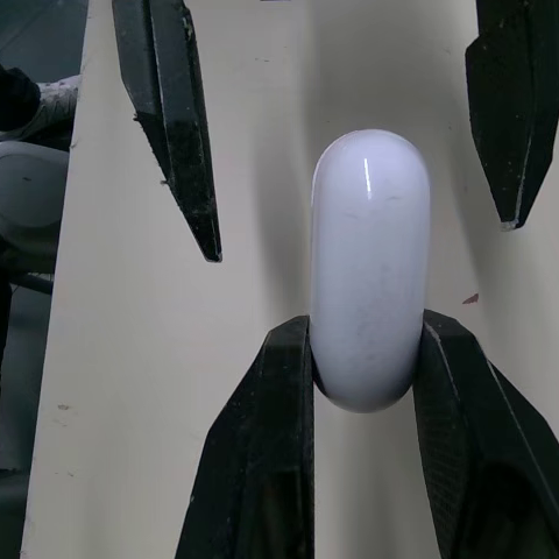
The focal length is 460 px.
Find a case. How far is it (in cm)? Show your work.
Position in the image: (369, 261)
Edge pixels: (368, 411), (371, 130)
Size in pixels = sqrt((371 - 368)^2 + (411 - 130)^2) = 281 px
Physical size ≈ 4.9 cm
Distance = focal length * physical size / size in pixels = 460 * 4.9 / 281 = 8.0 cm
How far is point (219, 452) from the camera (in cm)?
6.4
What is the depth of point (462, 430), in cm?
6.4
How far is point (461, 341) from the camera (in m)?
0.074
